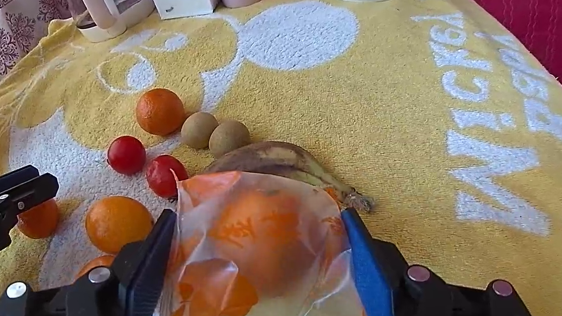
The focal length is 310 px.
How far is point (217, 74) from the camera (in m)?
0.292
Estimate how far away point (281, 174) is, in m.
0.174
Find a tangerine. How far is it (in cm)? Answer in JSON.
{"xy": [160, 114], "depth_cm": 22.7}
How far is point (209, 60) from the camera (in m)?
0.311
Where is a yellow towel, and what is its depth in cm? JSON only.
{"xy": [412, 94], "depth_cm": 22.4}
